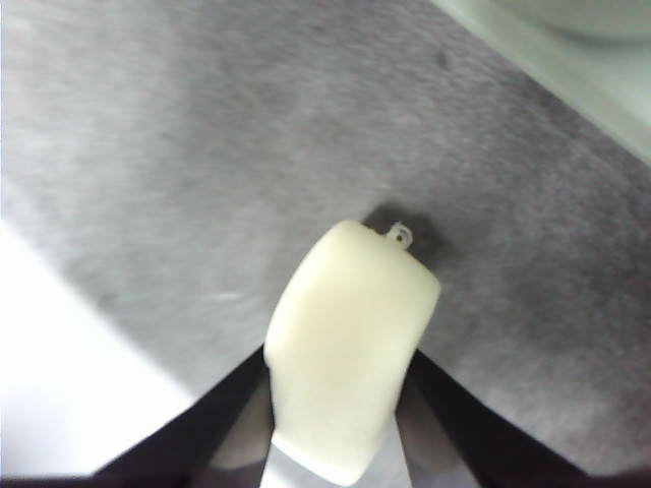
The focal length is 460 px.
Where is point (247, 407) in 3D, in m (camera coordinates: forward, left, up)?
(0.089, 0.017, -0.032)

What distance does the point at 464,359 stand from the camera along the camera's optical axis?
137 millimetres

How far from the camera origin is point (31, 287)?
18.4 centimetres

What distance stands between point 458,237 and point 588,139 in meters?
0.04

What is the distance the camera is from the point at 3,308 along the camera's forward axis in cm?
19.1

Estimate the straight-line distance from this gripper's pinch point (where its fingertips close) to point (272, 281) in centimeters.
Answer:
3.9

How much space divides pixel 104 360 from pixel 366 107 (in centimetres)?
13.8

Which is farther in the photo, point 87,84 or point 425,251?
point 87,84

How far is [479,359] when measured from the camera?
13.6cm

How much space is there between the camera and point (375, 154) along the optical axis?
13.4 centimetres

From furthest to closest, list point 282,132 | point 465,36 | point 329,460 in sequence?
point 282,132 → point 465,36 → point 329,460

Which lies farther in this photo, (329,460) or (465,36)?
(465,36)

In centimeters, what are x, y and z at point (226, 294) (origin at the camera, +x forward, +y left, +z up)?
(15.8, 3.7, -1.8)

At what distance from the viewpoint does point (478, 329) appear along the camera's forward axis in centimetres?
13.4

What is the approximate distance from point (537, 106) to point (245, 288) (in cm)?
10.3

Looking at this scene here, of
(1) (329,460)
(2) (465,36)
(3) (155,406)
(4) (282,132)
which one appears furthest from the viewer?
(3) (155,406)

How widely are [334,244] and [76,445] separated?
16.2 cm

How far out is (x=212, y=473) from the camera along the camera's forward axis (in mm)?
73

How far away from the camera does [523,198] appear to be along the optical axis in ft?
0.41

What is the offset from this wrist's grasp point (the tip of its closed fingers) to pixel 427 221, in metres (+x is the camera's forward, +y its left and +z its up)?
(0.010, -0.026, 0.036)

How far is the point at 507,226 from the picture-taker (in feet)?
0.42

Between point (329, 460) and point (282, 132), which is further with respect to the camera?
point (282, 132)

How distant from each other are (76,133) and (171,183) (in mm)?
41

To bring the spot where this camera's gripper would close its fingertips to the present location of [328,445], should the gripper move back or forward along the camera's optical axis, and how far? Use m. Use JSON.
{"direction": "back", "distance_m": 0.023}

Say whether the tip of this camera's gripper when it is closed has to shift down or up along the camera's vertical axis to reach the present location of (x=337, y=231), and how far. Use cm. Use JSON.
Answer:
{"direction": "up", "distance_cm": 3.2}

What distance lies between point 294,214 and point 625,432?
113mm

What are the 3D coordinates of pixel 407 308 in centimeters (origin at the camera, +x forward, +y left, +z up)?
(10.1, -1.6, -1.5)
